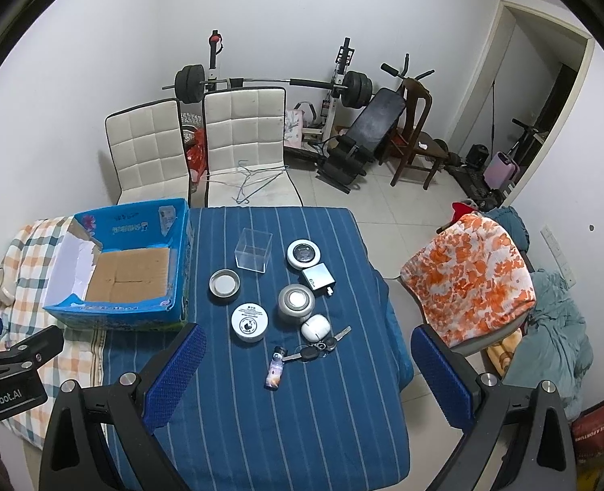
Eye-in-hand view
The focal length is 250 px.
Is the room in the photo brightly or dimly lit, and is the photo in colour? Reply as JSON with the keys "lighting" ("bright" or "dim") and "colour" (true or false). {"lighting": "bright", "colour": true}
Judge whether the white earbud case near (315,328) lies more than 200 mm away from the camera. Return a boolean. true
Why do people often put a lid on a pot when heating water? A lid traps heat and steam, so the water boils sooner.
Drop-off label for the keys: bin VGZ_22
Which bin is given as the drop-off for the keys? Bin VGZ_22
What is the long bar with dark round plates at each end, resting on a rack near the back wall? It is a barbell loaded with weight plates.
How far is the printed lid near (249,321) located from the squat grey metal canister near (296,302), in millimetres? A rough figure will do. Around 95 mm.
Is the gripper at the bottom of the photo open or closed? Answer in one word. Open
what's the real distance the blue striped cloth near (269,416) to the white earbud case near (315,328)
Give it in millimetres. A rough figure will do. Around 191 mm.
